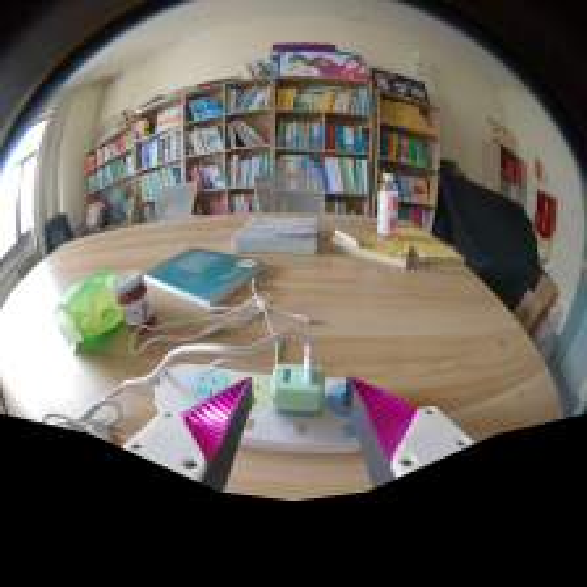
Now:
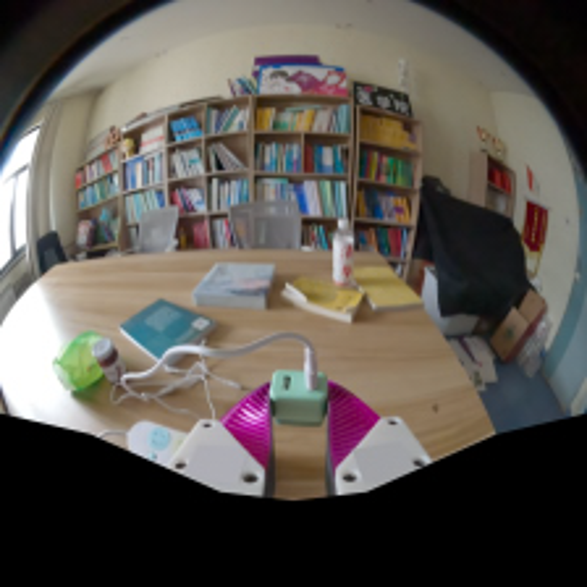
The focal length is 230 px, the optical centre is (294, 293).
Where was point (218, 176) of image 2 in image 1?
[238, 153]
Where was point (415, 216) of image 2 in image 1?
[434, 196]
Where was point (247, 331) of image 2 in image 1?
[301, 271]
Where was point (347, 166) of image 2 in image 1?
[368, 145]
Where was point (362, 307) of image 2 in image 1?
[411, 258]
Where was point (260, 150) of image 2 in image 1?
[281, 128]
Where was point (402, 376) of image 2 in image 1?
[466, 313]
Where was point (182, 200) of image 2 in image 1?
[199, 177]
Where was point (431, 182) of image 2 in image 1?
[448, 165]
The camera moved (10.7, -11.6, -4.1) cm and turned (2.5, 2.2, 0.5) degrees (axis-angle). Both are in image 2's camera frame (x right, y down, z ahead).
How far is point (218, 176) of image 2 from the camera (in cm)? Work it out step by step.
Same point in image 1: (238, 153)
Lens distortion: too large to triangulate
Depth by eye ≈ 174.9 cm
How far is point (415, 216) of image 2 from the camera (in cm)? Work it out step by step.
Same point in image 1: (434, 196)
Lens distortion: too large to triangulate
Depth by eye ≈ 181.0 cm
